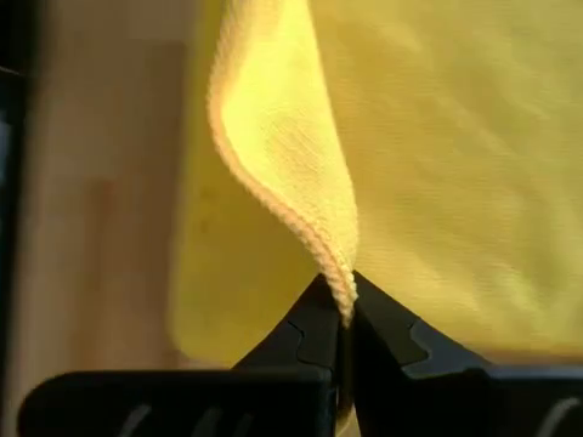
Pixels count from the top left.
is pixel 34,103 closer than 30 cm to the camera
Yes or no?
Yes.
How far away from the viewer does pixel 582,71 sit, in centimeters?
15.6 cm.
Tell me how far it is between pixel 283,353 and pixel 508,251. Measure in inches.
5.2 in.
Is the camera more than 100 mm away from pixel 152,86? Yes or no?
Yes.
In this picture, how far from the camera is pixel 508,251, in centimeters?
15.8 cm.
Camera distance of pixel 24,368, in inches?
7.9 in.
